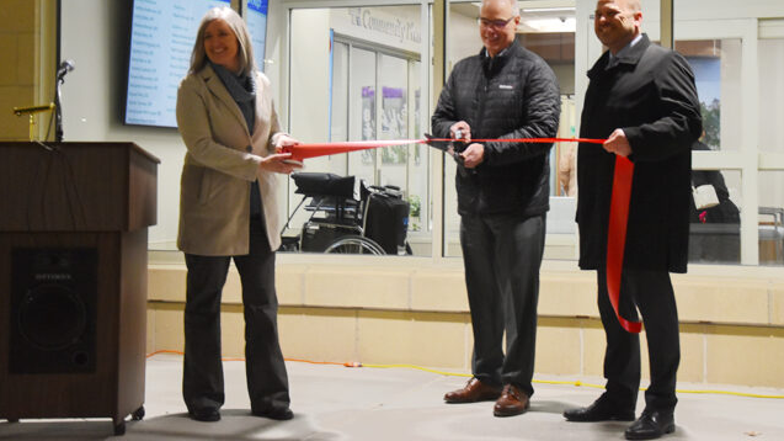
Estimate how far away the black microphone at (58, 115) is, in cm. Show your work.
Edges: (68, 59), (54, 140)
True span across the line of sight ≈ 28.8 cm
Span in the image = √((68 - 54)² + (140 - 59)²) = 82 px
Focal length ≈ 920 px
Depth = focal length · true span / span in the image = 920 · 28.8 / 82 = 323.1 cm
